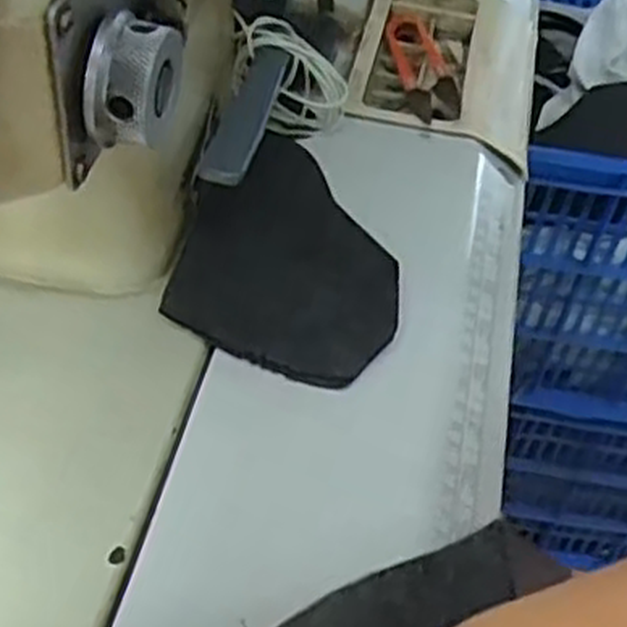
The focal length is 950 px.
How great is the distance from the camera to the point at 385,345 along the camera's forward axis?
38.5cm

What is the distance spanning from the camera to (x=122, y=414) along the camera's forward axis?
0.36 metres

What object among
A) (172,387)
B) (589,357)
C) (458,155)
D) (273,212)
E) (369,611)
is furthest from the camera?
(589,357)

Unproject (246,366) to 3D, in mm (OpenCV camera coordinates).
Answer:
(-27, 21, 378)

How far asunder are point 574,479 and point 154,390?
70.8 centimetres

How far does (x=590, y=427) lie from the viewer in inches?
36.30

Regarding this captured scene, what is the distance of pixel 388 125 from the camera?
485 millimetres

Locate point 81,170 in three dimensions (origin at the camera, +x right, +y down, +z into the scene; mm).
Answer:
(-67, -41, 272)

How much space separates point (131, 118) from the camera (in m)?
0.26

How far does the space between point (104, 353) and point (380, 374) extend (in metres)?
0.11

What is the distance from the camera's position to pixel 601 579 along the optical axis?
0.27 metres

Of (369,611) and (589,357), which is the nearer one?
(369,611)

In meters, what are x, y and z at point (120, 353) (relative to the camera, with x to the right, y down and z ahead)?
(-0.076, 0.016, 0.376)

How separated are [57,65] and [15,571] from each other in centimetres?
16.7

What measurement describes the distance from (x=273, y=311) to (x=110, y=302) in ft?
0.23

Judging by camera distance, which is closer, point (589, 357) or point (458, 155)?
point (458, 155)

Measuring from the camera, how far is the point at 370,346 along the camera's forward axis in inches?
15.00

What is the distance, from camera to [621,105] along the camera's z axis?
0.77 metres

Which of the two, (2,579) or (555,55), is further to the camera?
(555,55)

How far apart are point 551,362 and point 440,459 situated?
1.764ft

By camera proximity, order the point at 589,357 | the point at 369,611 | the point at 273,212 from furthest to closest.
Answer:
1. the point at 589,357
2. the point at 273,212
3. the point at 369,611

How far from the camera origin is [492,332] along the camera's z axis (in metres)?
0.42

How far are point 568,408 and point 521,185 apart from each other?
0.47 m
